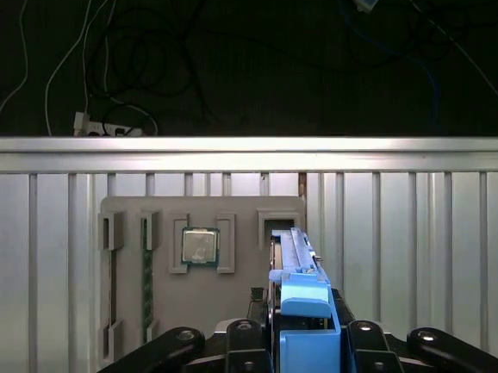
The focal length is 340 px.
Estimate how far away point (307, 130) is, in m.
1.199
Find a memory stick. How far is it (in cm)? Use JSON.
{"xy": [146, 278], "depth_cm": 32.9}
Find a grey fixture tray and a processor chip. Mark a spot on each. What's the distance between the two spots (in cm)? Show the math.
Grey fixture tray: at (240, 291), depth ≈ 34.8 cm
Processor chip: at (201, 247), depth ≈ 33.5 cm
Offset in the image plane ≈ 6.1 cm
Depth offset = 34.8 - 33.5 = 1.3 cm
Distance = √(offset in the image plane² + depth offset²) = √(6.1² + 1.3²) = 6.2 cm
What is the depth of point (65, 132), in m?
1.168
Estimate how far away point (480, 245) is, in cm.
37.1
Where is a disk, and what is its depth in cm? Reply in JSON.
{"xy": [299, 304], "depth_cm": 12.0}
